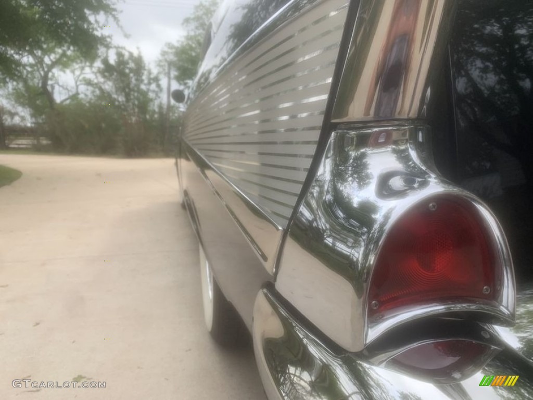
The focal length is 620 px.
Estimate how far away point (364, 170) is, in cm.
146.9
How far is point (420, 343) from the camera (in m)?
1.413
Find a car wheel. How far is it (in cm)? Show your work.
Pixel: (218, 309)
Endpoints: (200, 246), (231, 345)
Size in pixels = sqrt((231 - 200)^2 + (345 - 246)^2) = 104 px
Actual size: about 45.0 cm
Depth = focal length * actual size / size in pixels = 620 * 45.0 / 104 = 268.3 cm
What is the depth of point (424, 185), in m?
1.403
